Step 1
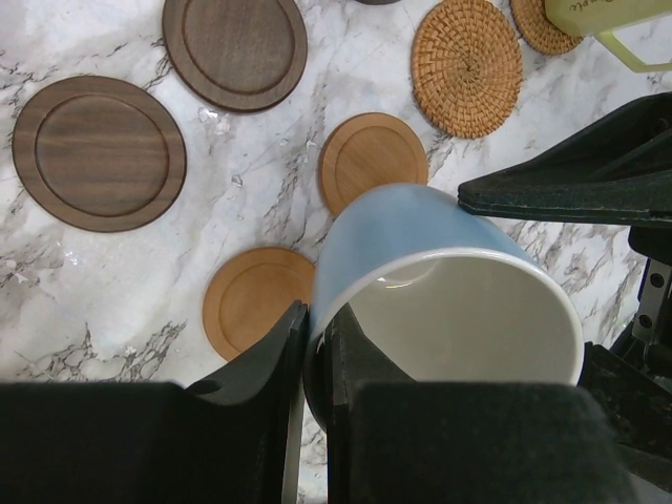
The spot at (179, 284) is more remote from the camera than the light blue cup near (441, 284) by 8.3 cm.
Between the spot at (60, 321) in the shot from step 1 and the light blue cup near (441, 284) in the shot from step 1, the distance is 22.7 cm.
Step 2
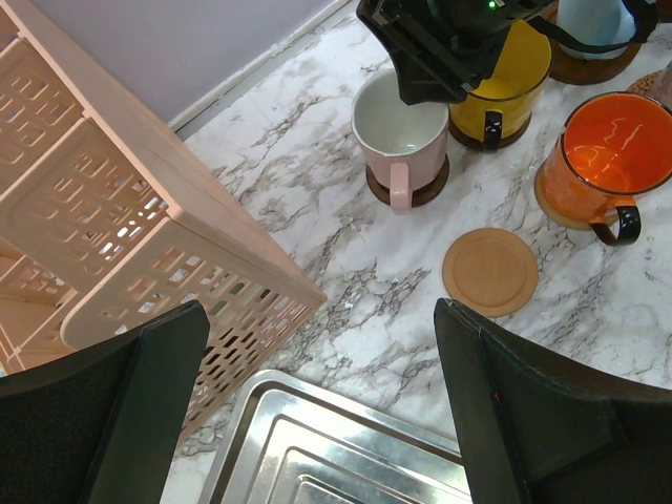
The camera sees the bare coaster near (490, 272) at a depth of 40.5 cm.
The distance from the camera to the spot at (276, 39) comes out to 54.3 cm.
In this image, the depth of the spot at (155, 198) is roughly 28.6 cm.
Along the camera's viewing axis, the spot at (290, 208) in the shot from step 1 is 29.3 cm out.
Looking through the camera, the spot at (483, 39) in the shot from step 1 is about 32.6 cm away.
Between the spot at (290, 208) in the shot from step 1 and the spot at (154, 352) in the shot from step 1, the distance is 13.4 cm.
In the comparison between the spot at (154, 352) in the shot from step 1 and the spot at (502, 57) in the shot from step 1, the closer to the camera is the spot at (154, 352) in the shot from step 1.
